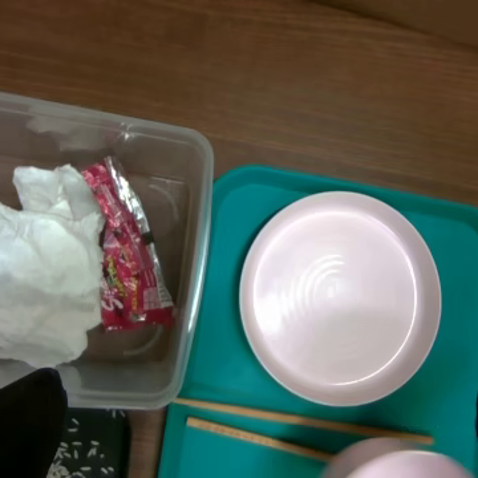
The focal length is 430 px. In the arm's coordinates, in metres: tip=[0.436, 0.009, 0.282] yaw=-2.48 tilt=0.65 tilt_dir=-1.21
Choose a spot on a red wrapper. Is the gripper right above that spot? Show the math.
Red wrapper: pixel (134, 294)
Where the gripper would land: (198, 330)
Error right in the picture ≈ -0.053 m
Error up in the picture ≈ 0.030 m
Picture right, in the arm's axes = (cos(yaw), sin(yaw)) = (cos(-2.48), sin(-2.48)) = (-0.789, -0.614)
Picture up, in the arm's axes = (-sin(yaw), cos(yaw)) = (0.614, -0.789)
Move = error right * picture right + error up * picture up = -0.053 * (-0.789, -0.614) + 0.030 * (0.614, -0.789) = (0.060, 0.009) m
Target = tip + move = (0.436, 0.009) + (0.060, 0.009) = (0.496, 0.018) m
Length of the move = sqrt(0.060^2 + 0.009^2) = 0.061 m
Lined up (within 0.02 m)? 0.061 >= 0.02, so no
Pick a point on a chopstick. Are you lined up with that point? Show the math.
Chopstick: pixel (288, 418)
Where the gripper would land: (198, 330)
Error right in the picture ≈ 0.081 m
Error up in the picture ≈ -0.075 m
Picture right, in the arm's axes = (cos(yaw), sin(yaw)) = (cos(-2.48), sin(-2.48)) = (-0.789, -0.614)
Picture up, in the arm's axes = (-sin(yaw), cos(yaw)) = (0.614, -0.789)
Move = error right * picture right + error up * picture up = 0.081 * (-0.789, -0.614) + (-0.075) * (0.614, -0.789) = (-0.110, 0.009) m
Target = tip + move = (0.436, 0.009) + (-0.110, 0.009) = (0.326, 0.018) m
Length of the move = sqrt((-0.110)^2 + 0.009^2) = 0.110 m
Lined up (within 0.02 m)? 0.110 >= 0.02, so no
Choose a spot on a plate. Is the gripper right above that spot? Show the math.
Plate: pixel (339, 280)
Where the gripper would land: (198, 330)
Error right in the picture ≈ 0.127 m
Error up in the picture ≈ 0.046 m
Picture right, in the arm's axes = (cos(yaw), sin(yaw)) = (cos(-2.48), sin(-2.48)) = (-0.789, -0.614)
Picture up, in the arm's axes = (-sin(yaw), cos(yaw)) = (0.614, -0.789)
Move = error right * picture right + error up * picture up = 0.127 * (-0.789, -0.614) + 0.046 * (0.614, -0.789) = (-0.072, -0.114) m
Target = tip + move = (0.436, 0.009) + (-0.072, -0.114) = (0.364, -0.105) m
Length of the move = sqrt((-0.072)^2 + (-0.114)^2) = 0.135 m
Lined up (within 0.02 m)? 0.135 >= 0.02, so no
